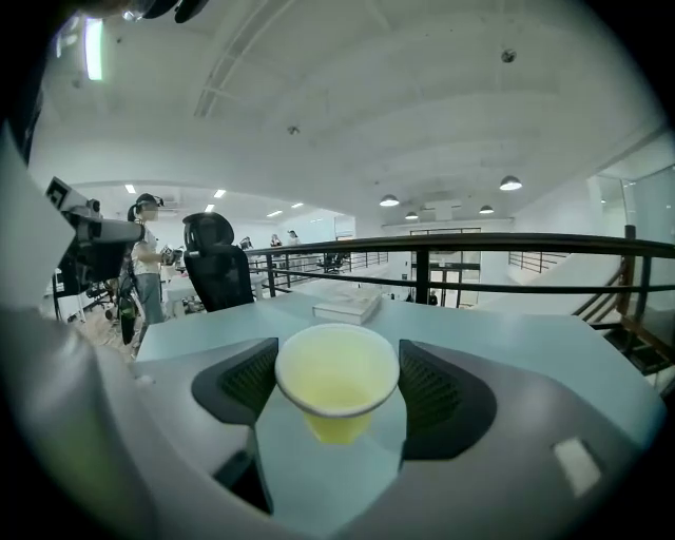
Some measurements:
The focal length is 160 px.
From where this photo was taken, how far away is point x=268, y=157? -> 9.6 feet
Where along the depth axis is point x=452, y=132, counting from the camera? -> 8.3 feet
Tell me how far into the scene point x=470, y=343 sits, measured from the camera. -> 1.0 feet
